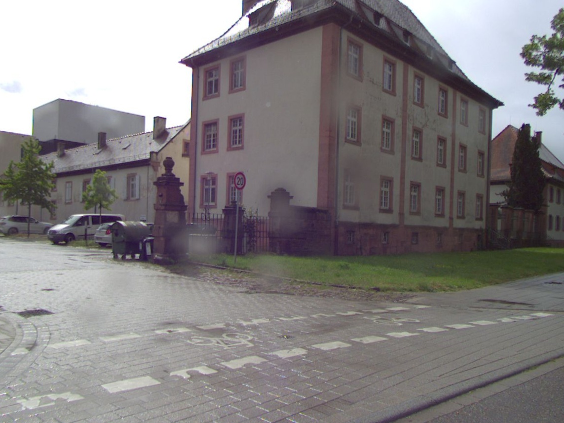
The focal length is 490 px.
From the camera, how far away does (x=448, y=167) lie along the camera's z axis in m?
35.8

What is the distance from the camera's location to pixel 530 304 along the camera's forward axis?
11056mm

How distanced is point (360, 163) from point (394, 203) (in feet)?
13.9

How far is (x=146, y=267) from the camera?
608 inches

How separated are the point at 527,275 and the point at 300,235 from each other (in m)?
8.78

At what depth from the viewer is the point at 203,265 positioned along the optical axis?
16.4m

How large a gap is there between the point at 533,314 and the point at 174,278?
8.26 meters

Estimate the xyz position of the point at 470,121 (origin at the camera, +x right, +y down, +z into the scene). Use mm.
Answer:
(13716, -6353, 38893)

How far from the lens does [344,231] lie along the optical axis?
84.2 feet

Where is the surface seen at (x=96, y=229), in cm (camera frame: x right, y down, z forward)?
(-1072, 100, 2713)

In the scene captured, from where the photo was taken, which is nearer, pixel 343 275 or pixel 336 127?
pixel 343 275

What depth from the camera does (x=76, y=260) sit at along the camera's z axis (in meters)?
16.0

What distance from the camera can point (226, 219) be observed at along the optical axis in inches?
767

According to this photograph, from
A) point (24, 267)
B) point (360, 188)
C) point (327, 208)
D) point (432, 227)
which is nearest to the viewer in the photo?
point (24, 267)

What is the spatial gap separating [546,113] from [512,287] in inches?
277

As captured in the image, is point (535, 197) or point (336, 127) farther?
point (535, 197)

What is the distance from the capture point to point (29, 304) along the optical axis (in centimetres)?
799

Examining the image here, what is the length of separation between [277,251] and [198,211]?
10587 mm

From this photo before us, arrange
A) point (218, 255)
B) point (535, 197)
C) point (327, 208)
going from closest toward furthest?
point (218, 255), point (327, 208), point (535, 197)

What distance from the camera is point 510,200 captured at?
54.7 m

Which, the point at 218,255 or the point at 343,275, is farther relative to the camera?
the point at 218,255

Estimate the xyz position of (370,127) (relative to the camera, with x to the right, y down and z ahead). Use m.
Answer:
(4.66, -4.39, 27.67)

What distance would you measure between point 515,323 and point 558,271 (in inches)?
565
